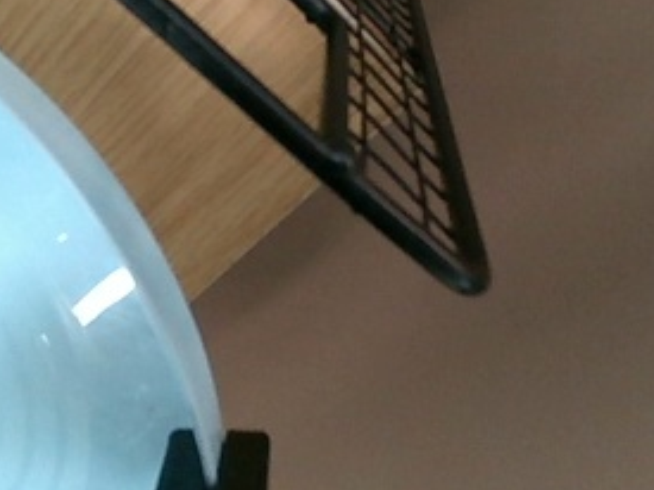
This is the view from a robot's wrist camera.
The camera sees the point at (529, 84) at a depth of 14.7 inches.
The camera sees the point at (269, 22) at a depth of 7.8 inches.
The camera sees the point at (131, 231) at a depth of 5.5 inches.
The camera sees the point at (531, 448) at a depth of 18.6 inches.
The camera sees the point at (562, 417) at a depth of 18.1 inches.
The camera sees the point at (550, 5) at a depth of 14.1 inches.
